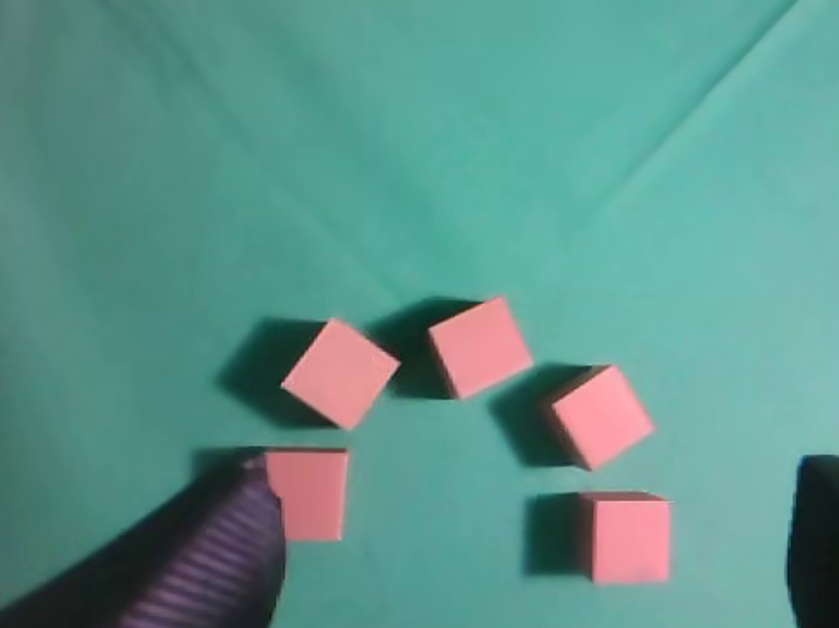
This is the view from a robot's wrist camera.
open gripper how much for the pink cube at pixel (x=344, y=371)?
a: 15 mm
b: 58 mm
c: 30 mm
c
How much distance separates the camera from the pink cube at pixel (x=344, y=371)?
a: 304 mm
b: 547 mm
a
